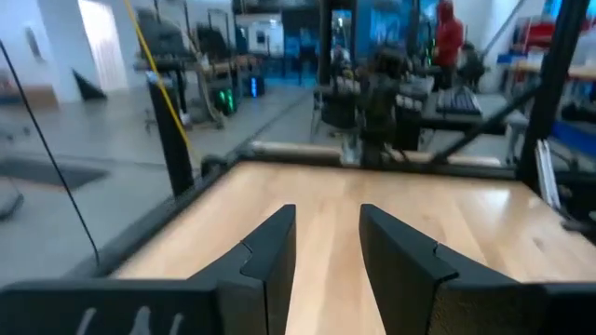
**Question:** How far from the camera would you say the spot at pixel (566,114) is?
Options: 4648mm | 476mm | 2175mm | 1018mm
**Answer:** 2175mm

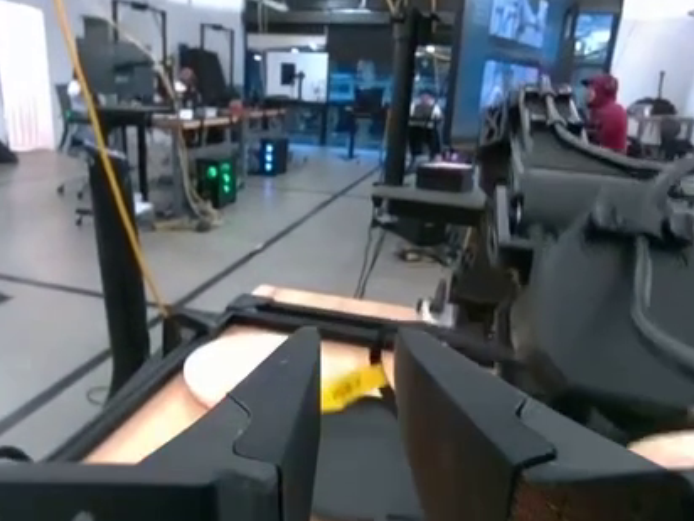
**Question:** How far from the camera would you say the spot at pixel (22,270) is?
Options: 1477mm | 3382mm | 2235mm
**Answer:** 3382mm

